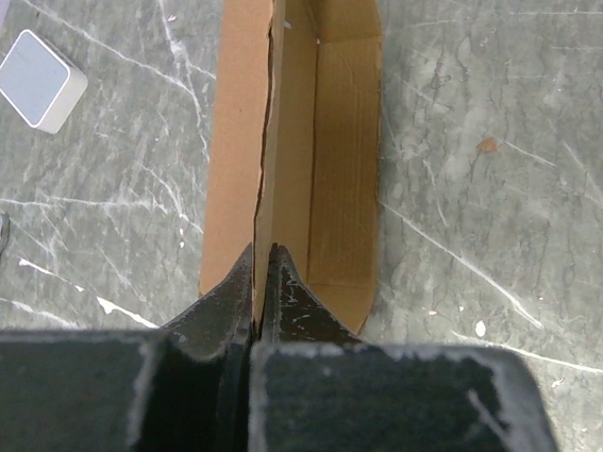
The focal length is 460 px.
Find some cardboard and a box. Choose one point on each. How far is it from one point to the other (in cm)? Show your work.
Cardboard: pixel (291, 196), depth ≈ 29.1 cm
Box: pixel (40, 84), depth ≈ 44.8 cm
Difference in the image plane ≈ 27.0 cm
Depth difference = 44.8 - 29.1 = 15.7 cm
Total distance = √(difference in the image plane² + depth difference²) = √(27.0² + 15.7²) = 31.2 cm
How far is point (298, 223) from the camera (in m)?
0.30
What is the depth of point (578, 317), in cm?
25.2
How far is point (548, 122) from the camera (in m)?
0.28
